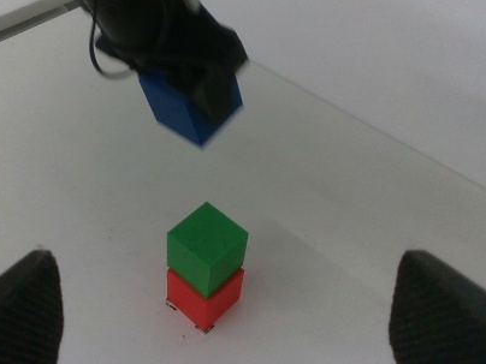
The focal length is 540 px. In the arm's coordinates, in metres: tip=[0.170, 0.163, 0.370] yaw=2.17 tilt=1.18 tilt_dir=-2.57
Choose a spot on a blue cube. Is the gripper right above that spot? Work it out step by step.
Blue cube: at (189, 106)
Going straight down, the gripper lands: below the image
Error right in the image ≈ -0.007 m
Error up in the image ≈ 0.209 m
Image right, in the arm's axes = (cos(yaw), sin(yaw)) = (cos(2.17), sin(2.17)) = (-0.564, 0.826)
Image up, in the arm's axes = (-sin(yaw), cos(yaw)) = (-0.826, -0.564)
Move = error right × image right + error up × image up = -0.007 × (-0.564, 0.826) + 0.209 × (-0.826, -0.564) = (-0.169, -0.124) m
Goal = tip + move = (0.170, 0.163) + (-0.169, -0.124) = (0.001, 0.039) m
Length of the move = √((-0.169)² + (-0.124)²) = 0.210 m
Lined up (within 0.02 m)? 0.210 ≥ 0.02, so no
